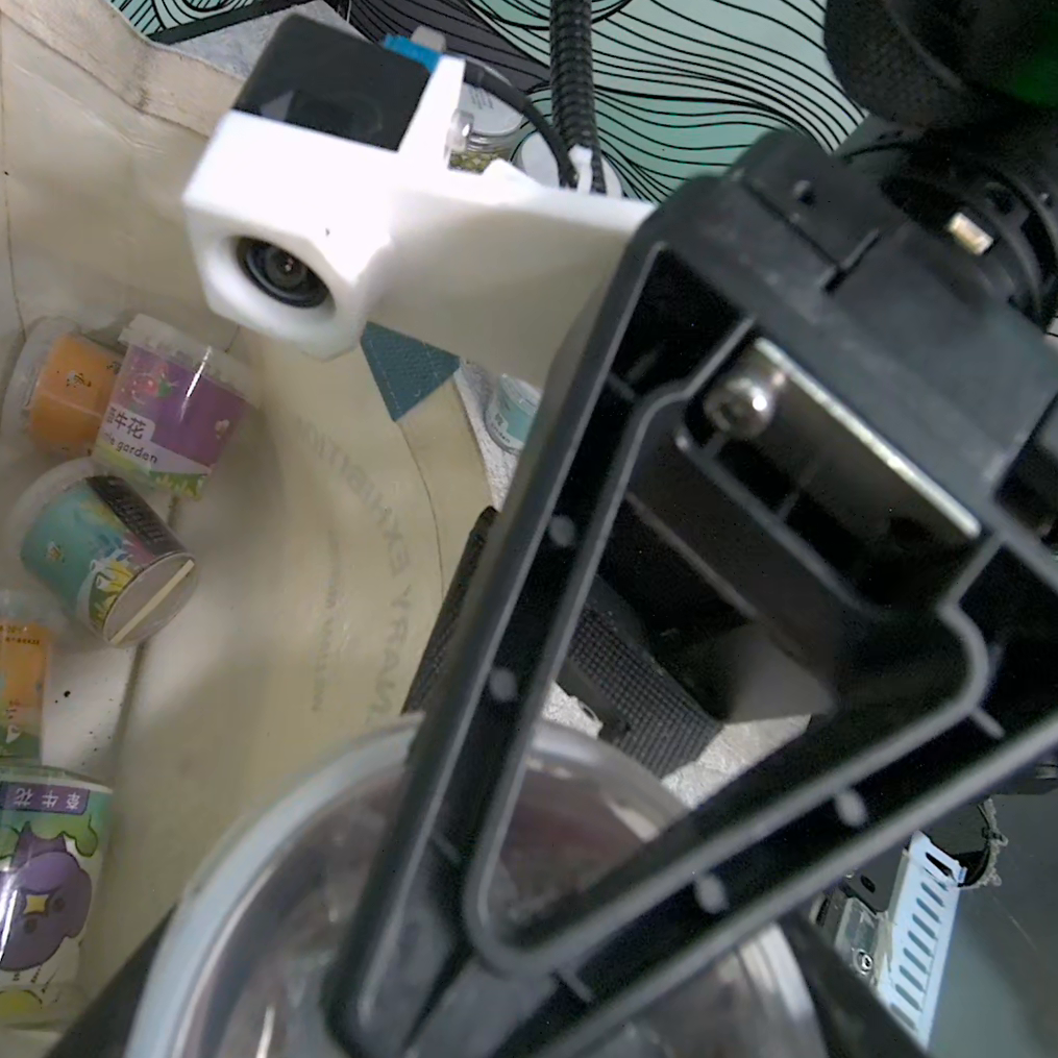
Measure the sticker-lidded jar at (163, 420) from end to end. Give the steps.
True size ~ 7.8 cm
Endpoints: (135, 481), (200, 343)
Size in pixels = sqrt((200 - 135)**2 + (481 - 343)**2) = 153 px
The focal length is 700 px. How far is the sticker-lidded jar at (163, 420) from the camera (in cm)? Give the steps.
Depth = focal length * true size / size in pixels = 700 * 7.8 / 153 = 35.7 cm
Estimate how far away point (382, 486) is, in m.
0.287
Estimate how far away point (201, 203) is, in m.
0.113
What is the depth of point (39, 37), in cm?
24.1
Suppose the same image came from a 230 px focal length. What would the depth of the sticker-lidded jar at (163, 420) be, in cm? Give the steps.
Depth = focal length * true size / size in pixels = 230 * 7.8 / 153 = 11.7 cm
